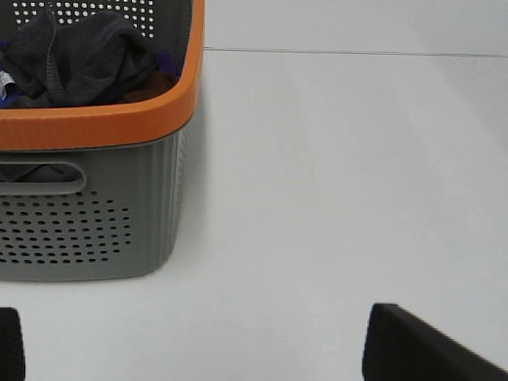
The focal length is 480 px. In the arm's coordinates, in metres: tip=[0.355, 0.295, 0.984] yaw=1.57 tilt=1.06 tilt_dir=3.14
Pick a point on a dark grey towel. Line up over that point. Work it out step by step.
Dark grey towel: pixel (88, 63)
Spot straight below the gripper: below the image
Error right in the image: about -0.095 m
Error up in the image: about 0.358 m
Image right, in the arm's axes = (cos(yaw), sin(yaw)) = (cos(1.57), sin(1.57)) = (0.001, 1.000)
Image up, in the arm's axes = (-sin(yaw), cos(yaw)) = (-1.000, 0.001)
Move = error right * image right + error up * image up = -0.095 * (0.001, 1.000) + 0.358 * (-1.000, 0.001) = (-0.358, -0.095) m
Target = tip + move = (0.355, 0.295) + (-0.358, -0.095) = (-0.003, 0.200) m
Length of the move = sqrt((-0.358)^2 + (-0.095)^2) = 0.370 m
Lined up before the move (within 0.02 m)? 0.370 >= 0.02, so no
